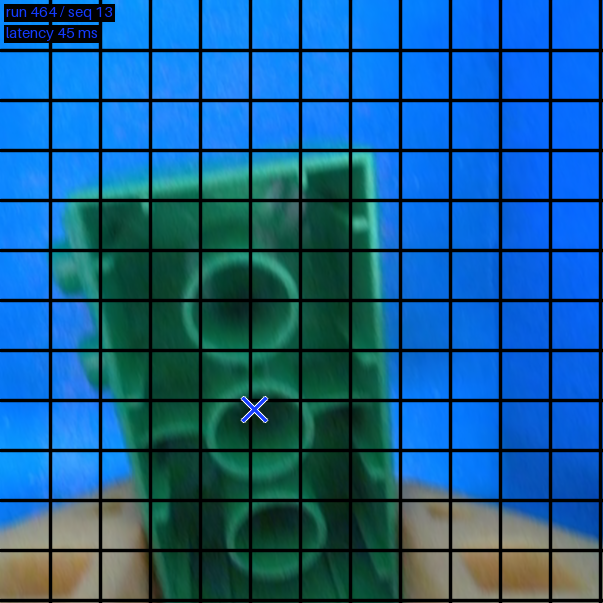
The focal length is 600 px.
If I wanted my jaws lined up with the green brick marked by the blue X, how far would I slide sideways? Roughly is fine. 3 mm to the left
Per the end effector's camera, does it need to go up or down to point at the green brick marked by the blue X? Up
